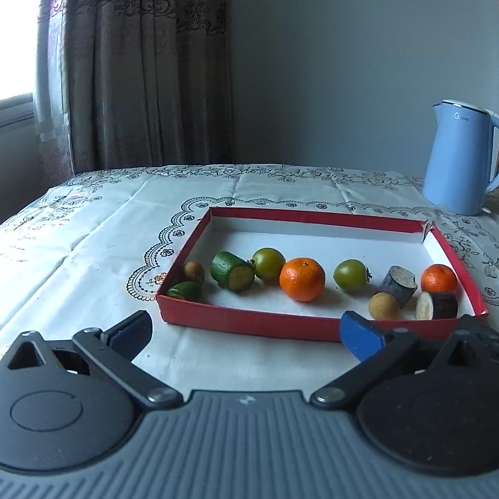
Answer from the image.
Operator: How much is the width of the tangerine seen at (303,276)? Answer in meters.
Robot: 0.043
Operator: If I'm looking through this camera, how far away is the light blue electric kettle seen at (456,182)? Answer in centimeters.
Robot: 45.8
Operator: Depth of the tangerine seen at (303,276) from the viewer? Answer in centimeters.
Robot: 25.8
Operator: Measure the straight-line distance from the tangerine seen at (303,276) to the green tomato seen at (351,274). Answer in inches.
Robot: 2.2
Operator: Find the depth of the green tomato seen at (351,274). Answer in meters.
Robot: 0.271
